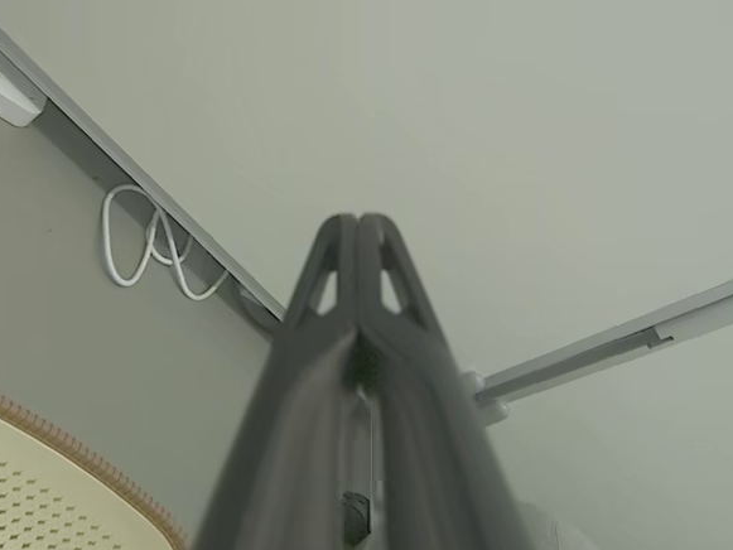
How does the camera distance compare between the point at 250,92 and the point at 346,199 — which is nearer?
the point at 250,92

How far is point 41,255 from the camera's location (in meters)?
0.67

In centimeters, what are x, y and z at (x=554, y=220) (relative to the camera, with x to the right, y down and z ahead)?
(23.2, -6.8, 74.9)

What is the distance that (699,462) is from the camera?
40.74 inches

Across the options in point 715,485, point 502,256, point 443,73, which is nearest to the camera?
point 443,73

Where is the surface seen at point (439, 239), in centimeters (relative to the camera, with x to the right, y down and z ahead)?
(9.4, -4.7, 77.8)

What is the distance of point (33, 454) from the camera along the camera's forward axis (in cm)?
44.4

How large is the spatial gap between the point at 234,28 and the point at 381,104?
0.577 ft

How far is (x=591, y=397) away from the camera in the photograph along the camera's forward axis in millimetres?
955

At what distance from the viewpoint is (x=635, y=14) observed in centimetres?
58.0

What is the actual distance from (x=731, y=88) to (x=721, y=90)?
11mm

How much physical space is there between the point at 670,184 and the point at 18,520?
71.9cm

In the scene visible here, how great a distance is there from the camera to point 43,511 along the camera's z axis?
0.48m

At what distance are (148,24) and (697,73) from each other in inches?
22.85

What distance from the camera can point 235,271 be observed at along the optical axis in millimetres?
824

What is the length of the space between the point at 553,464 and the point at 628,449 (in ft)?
0.41

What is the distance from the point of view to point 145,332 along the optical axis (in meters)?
0.75

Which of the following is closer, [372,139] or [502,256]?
[372,139]

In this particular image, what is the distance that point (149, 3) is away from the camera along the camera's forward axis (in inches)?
23.67

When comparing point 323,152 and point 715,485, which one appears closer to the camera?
point 323,152

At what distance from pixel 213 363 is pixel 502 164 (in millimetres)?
450

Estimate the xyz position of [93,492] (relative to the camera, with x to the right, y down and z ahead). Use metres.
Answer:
(-0.199, 0.158, 0.472)

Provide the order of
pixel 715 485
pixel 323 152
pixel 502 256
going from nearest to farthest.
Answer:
1. pixel 323 152
2. pixel 502 256
3. pixel 715 485
